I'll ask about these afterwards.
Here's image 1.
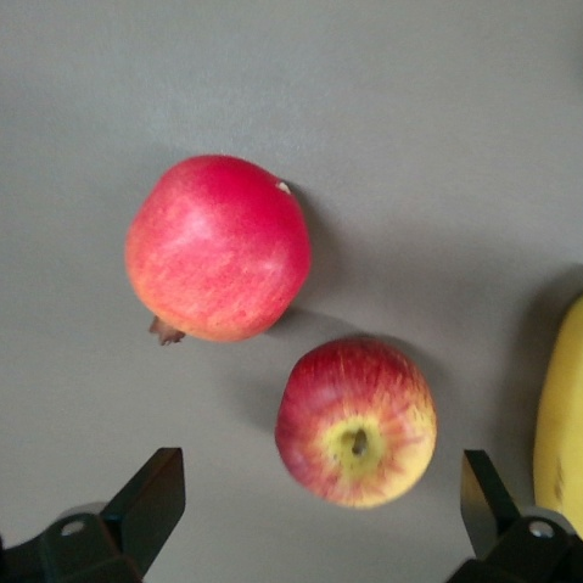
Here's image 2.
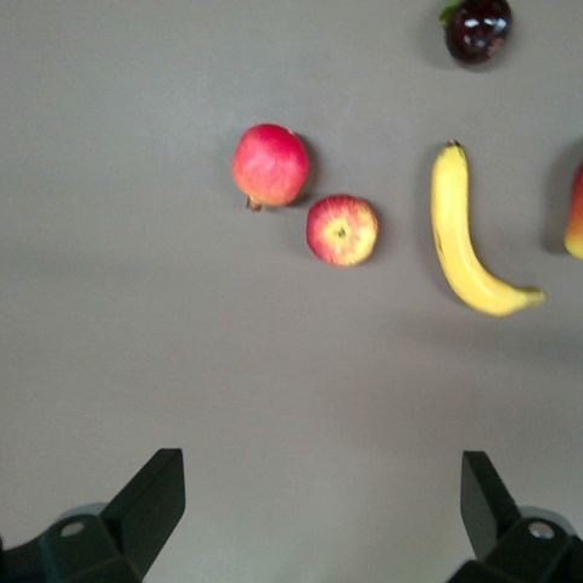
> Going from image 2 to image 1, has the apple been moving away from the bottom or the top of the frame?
the top
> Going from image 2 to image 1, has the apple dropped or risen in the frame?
dropped
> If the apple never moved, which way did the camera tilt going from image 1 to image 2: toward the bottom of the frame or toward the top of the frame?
toward the bottom of the frame
